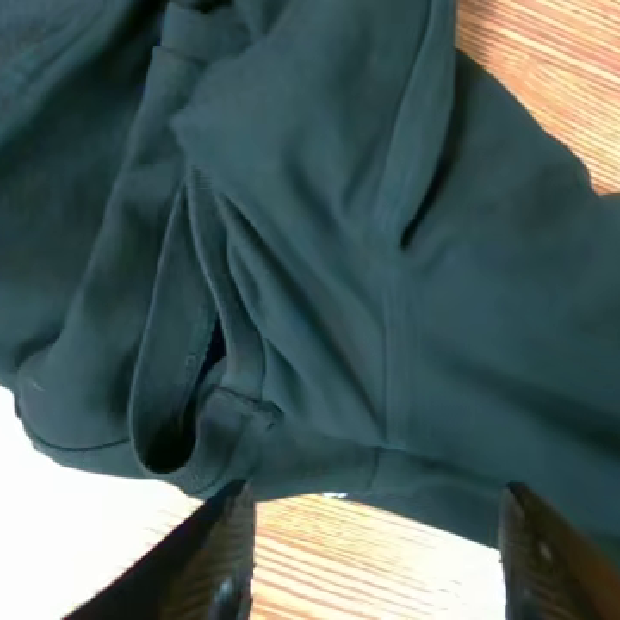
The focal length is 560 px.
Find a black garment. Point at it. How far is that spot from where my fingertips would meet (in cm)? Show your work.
Where the fingertips would meet: pixel (376, 508), depth ≈ 9.5 cm
Black garment: pixel (240, 171), depth ≈ 19.6 cm
Forward = object depth − fingertip depth = 19.6 − 9.5 = 10.1 cm
Right of the fingertips ≈ -4.9 cm
Down from the fingertips ≈ -8.3 cm
Distance = √(forward² + right² + down²) = √(10.1² + (-4.9)² + (-8.3)²) = 14.0 cm
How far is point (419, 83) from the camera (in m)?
0.195
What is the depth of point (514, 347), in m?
0.227
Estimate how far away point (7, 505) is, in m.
0.228
